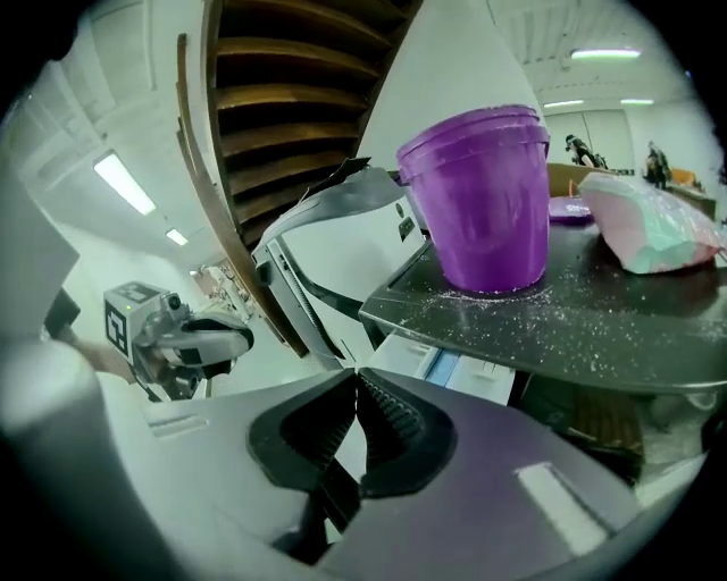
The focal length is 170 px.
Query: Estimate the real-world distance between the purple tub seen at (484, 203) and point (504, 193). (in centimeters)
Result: 1.9 centimeters.
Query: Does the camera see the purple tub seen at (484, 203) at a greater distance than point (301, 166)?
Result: No.
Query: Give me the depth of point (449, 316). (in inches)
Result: 6.3 inches.
